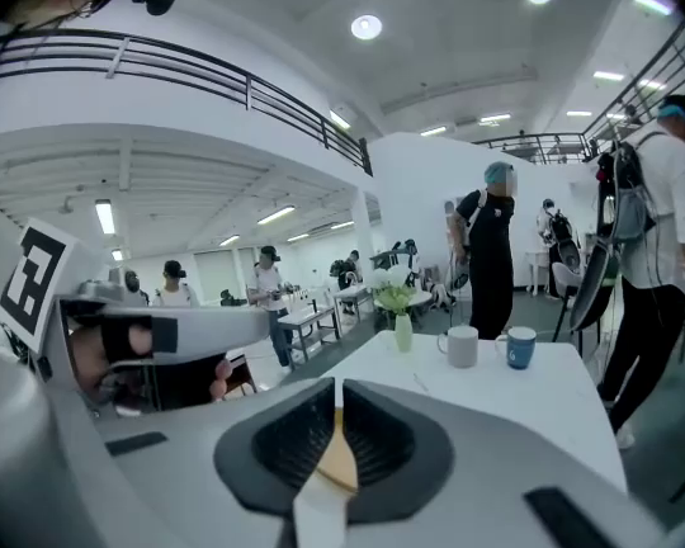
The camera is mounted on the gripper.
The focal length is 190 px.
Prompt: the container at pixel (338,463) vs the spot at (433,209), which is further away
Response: the spot at (433,209)

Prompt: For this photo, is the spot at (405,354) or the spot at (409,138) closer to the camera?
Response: the spot at (405,354)

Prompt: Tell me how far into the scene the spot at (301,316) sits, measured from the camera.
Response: 232 centimetres

